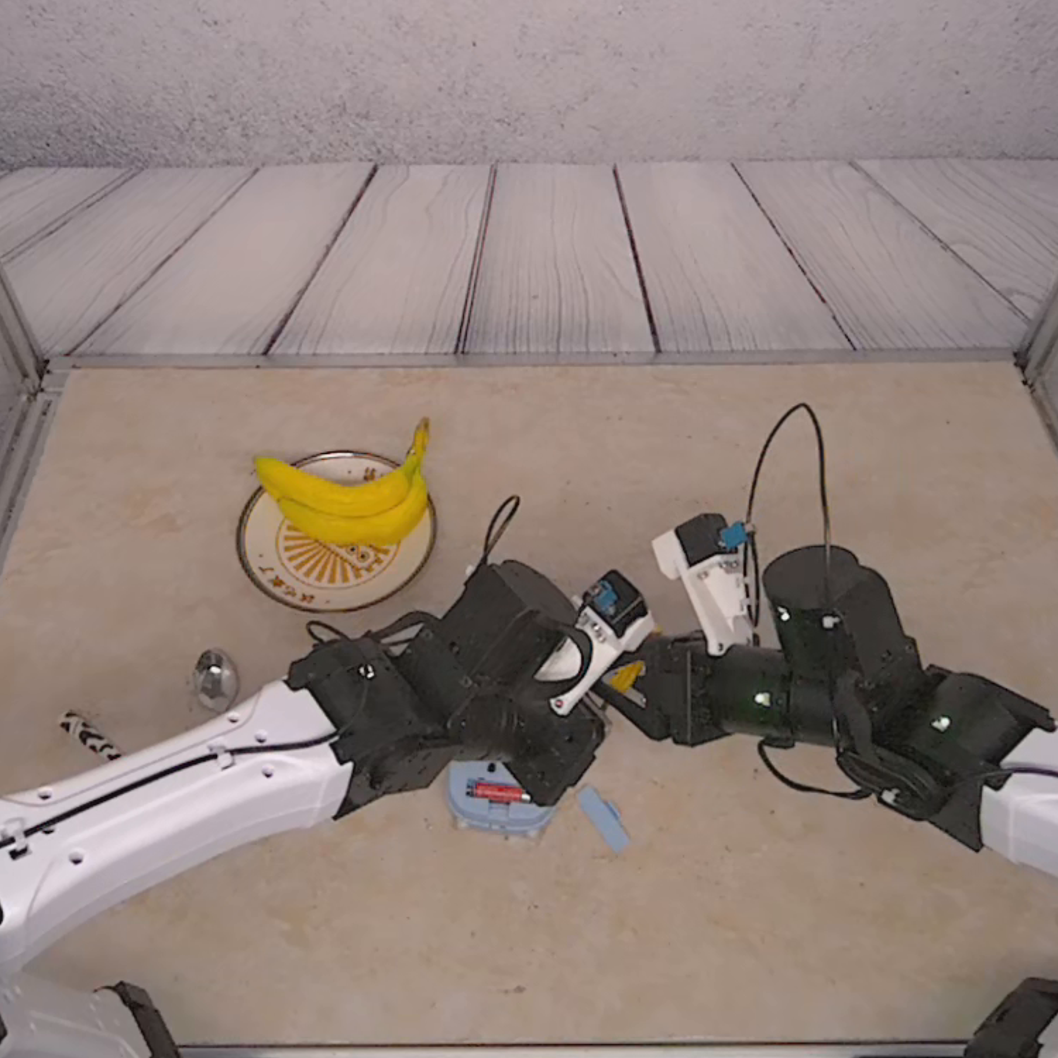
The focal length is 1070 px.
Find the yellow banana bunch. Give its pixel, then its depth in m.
(367, 511), 1.041 m
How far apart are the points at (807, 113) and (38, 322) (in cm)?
87.2
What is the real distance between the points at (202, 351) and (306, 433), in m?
0.191
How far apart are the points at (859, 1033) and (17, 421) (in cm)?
104.4
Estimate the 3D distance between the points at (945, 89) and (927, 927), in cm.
74.7
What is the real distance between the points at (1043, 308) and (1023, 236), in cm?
10.8
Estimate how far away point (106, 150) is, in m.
1.067
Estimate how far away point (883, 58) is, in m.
0.994
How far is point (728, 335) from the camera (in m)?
1.256
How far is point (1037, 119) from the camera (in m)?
1.041
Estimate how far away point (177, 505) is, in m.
1.112
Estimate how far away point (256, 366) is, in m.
1.265
